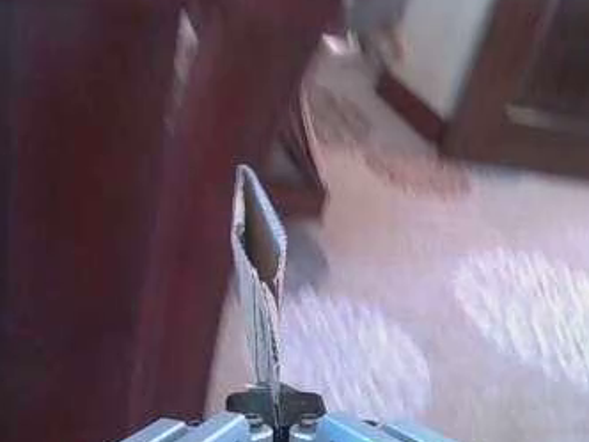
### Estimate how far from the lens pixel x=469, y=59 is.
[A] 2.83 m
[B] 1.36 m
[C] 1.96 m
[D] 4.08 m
C

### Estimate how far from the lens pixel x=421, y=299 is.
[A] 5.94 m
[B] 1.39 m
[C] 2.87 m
B

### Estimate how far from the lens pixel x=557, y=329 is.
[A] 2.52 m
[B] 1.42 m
B

